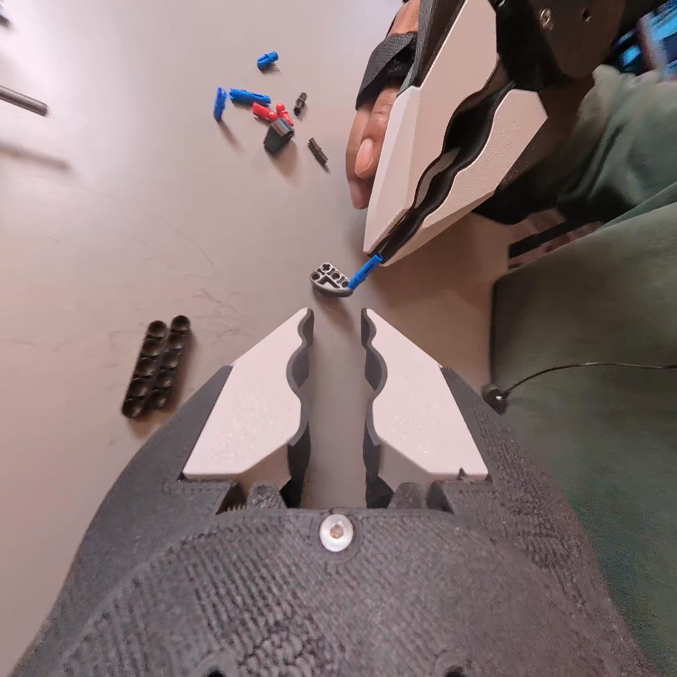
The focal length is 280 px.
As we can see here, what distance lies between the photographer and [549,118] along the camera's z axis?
0.135 m

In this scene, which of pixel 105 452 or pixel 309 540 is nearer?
pixel 309 540

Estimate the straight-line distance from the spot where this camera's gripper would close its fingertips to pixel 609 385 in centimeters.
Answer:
18.4

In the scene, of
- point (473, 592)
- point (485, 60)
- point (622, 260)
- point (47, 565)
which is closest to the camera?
point (473, 592)

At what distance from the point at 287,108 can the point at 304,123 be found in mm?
13

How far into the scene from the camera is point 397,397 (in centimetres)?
8.3

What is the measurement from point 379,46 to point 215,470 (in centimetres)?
18.8

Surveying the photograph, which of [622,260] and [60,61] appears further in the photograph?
[622,260]

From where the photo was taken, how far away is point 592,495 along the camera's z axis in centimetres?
17.3

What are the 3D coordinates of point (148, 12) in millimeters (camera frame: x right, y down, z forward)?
(-99, -170, 148)

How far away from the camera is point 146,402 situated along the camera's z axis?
0.362 ft

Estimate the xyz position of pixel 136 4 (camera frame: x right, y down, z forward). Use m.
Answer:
(-0.103, -0.171, 0.145)

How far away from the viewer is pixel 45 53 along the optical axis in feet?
0.396

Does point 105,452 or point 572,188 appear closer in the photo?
point 105,452

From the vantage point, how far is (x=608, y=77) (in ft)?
0.892

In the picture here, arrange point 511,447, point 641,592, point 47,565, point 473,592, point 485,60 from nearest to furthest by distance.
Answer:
point 473,592 < point 511,447 < point 47,565 < point 485,60 < point 641,592

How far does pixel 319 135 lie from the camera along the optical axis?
0.195 metres

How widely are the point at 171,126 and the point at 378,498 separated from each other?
0.225m

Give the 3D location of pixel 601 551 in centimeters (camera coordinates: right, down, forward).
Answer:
(15.3, 12.3, 16.5)

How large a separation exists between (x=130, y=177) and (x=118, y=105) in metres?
0.036

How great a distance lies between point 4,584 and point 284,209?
18.8 centimetres

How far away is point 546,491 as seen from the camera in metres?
0.060

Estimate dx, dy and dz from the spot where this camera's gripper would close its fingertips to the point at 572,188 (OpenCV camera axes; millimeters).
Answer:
(259, -152, 162)

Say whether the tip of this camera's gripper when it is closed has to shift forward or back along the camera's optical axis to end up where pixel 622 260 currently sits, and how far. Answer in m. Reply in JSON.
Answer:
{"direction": "forward", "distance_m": 0.050}

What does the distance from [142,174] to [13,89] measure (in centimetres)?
4.8

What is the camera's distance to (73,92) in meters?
0.123

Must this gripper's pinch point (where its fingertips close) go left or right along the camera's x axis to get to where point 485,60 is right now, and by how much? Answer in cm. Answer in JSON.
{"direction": "right", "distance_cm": 6.0}
